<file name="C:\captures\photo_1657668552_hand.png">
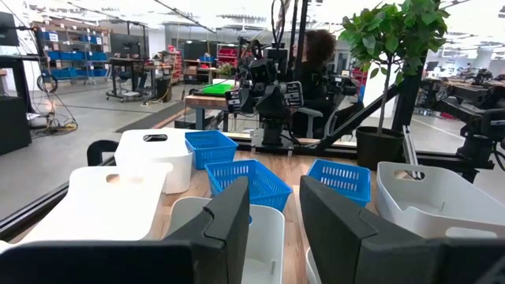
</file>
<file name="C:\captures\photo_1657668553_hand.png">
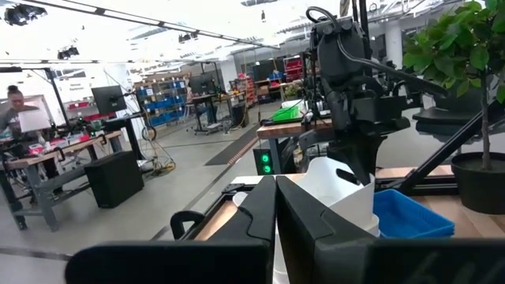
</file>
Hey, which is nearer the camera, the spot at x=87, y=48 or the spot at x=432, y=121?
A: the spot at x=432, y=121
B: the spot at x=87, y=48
A

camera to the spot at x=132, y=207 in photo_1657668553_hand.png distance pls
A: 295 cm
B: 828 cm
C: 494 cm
A

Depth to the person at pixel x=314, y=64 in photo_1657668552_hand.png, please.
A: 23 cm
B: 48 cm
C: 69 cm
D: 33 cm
C

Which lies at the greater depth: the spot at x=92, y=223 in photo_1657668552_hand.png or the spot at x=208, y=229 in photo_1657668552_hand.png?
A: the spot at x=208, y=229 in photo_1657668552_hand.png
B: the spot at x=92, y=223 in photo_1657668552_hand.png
B

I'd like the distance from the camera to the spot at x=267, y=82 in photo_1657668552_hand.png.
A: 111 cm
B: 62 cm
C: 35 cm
B

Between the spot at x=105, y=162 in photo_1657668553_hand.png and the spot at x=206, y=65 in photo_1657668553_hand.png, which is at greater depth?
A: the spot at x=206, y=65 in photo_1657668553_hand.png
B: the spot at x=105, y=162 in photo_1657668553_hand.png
A

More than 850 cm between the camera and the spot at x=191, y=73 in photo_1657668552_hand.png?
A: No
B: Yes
A

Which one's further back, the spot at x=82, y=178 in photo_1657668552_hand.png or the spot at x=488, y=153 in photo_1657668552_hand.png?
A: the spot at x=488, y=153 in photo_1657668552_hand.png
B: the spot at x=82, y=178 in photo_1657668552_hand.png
A

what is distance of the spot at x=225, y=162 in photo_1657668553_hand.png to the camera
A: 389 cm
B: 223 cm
A

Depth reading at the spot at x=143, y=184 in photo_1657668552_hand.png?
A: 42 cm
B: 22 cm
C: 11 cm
A

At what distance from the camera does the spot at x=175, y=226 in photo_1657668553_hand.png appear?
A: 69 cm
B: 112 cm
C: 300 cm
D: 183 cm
A

